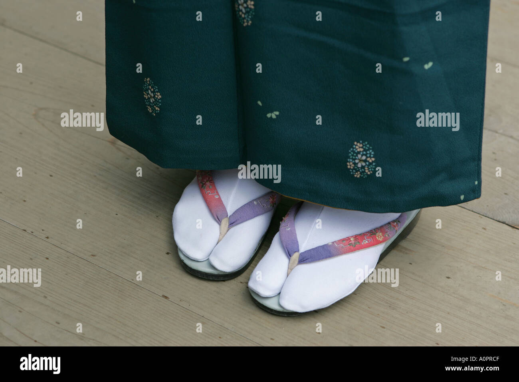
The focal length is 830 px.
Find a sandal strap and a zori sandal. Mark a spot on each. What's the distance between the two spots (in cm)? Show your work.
Sandal strap: pixel (336, 245), depth: about 88.6 cm
Zori sandal: pixel (323, 257), depth: about 87.8 cm
Gap across the image: about 1.9 cm
Depth gap = 88.6 - 87.8 = 0.8 cm
Total distance = sqrt(gap across the image^2 + depth gap^2) = sqrt(1.9^2 + 0.8^2) = 2.1 cm
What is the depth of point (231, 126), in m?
0.878
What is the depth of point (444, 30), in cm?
76.7
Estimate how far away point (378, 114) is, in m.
0.798
